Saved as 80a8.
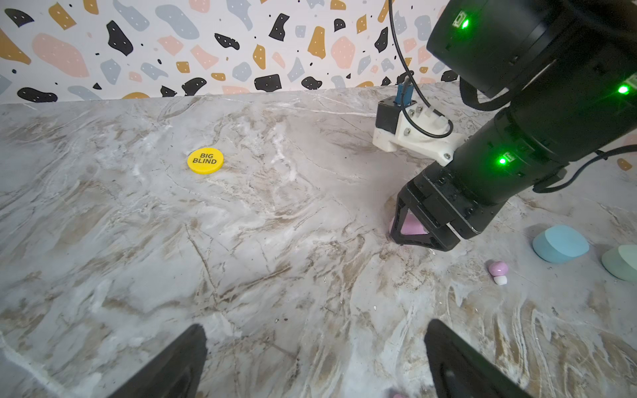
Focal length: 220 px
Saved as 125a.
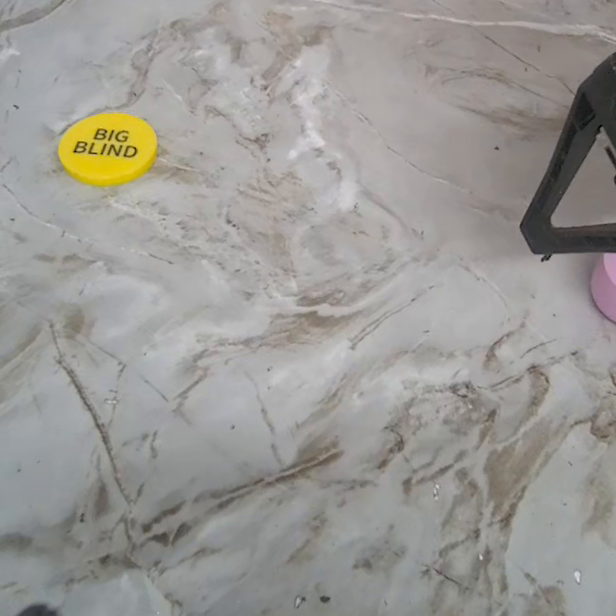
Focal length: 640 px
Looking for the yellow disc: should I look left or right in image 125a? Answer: Left
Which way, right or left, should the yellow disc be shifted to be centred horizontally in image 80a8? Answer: Right
